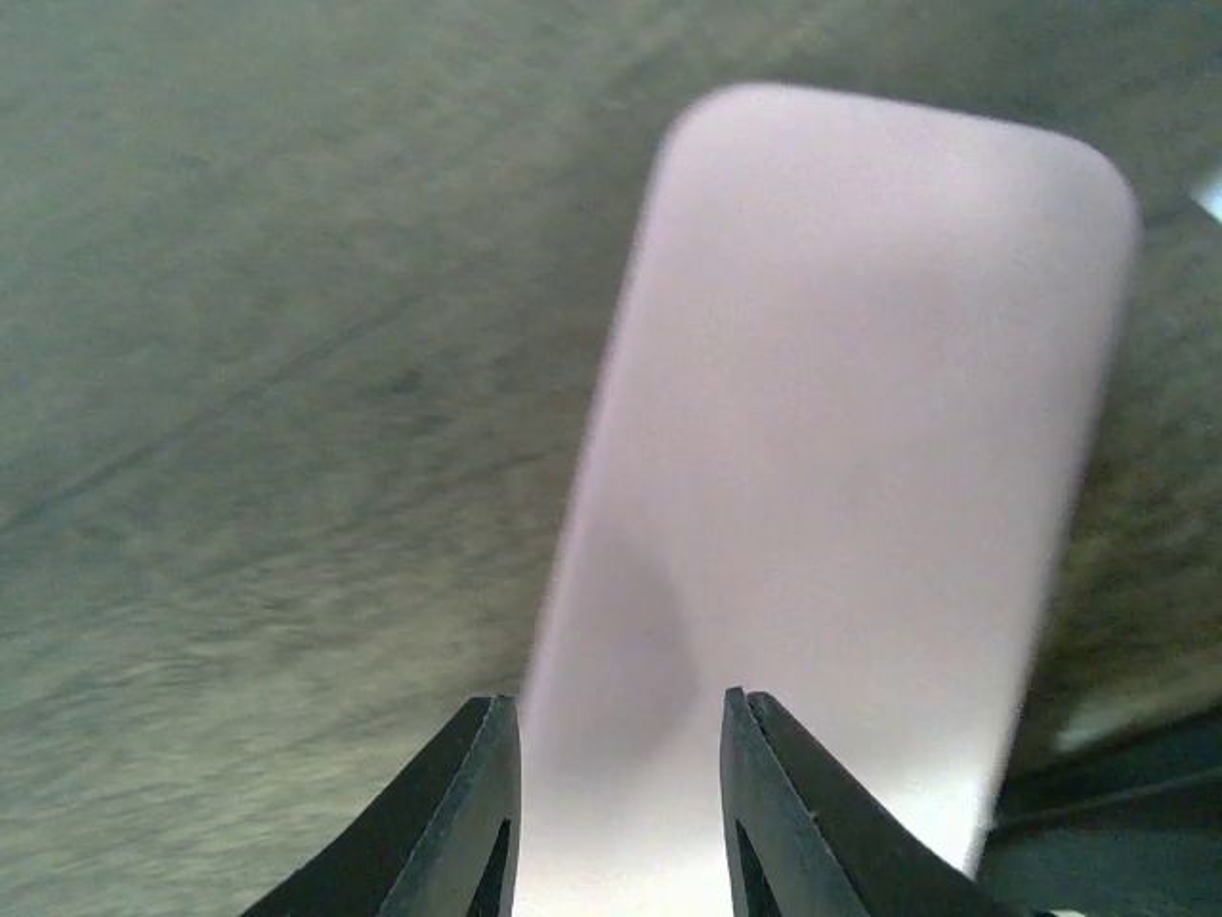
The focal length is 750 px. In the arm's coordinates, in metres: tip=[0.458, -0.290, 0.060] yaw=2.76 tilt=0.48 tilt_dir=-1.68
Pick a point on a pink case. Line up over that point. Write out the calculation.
Pink case: pixel (842, 421)
Spot straight below the gripper: (649, 675)
Error right in the picture ≈ 0.033 m
Error up in the picture ≈ 0.042 m
Picture right, in the arm's axes = (cos(yaw), sin(yaw)) = (cos(2.76), sin(2.76)) = (-0.928, 0.372)
Picture up, in the arm's axes = (-sin(yaw), cos(yaw)) = (-0.372, -0.928)
Move = error right × picture right + error up × picture up = 0.033 × (-0.928, 0.372) + 0.042 × (-0.372, -0.928) = (-0.046, -0.027) m
Goal = tip + move = (0.458, -0.290) + (-0.046, -0.027) = (0.412, -0.317) m
Distance to move = √((-0.046)² + (-0.027)²) = 0.053 m
Already lined up (within 0.02 m)? 0.053 ≥ 0.02, so no
